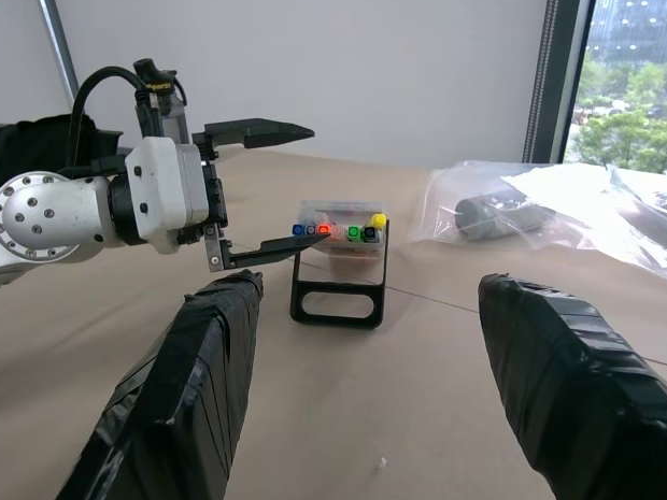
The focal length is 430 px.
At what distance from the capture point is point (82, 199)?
0.799 ft

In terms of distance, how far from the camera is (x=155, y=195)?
0.229 meters

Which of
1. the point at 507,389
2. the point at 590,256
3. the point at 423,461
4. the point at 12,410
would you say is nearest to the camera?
the point at 507,389

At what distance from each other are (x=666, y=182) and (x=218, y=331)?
0.510 m

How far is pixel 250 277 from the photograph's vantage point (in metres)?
0.101

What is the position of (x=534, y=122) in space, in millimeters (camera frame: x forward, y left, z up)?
(694, -329, 210)

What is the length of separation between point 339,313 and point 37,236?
8.41 inches

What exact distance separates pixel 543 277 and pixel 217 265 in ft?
0.959

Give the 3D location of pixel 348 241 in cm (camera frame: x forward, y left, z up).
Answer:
(32.0, -1.1, 0.7)

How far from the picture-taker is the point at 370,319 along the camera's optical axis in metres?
0.326

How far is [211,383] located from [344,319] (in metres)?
0.269

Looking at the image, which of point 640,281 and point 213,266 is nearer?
point 213,266

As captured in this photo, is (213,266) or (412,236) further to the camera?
(412,236)

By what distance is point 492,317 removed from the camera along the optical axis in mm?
93

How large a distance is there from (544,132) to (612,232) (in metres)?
0.365

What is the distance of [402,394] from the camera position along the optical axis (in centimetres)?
27.0

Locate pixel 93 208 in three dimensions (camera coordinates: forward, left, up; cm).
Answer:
(24.4, 14.1, 2.5)

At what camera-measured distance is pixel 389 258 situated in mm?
434

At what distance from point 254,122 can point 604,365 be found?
259 mm

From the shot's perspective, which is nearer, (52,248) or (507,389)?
(507,389)

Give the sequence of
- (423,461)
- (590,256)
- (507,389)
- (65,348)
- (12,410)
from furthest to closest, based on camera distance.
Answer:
1. (590,256)
2. (65,348)
3. (12,410)
4. (423,461)
5. (507,389)

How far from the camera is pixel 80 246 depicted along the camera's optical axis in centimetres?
25.2

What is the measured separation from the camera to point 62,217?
0.793 ft
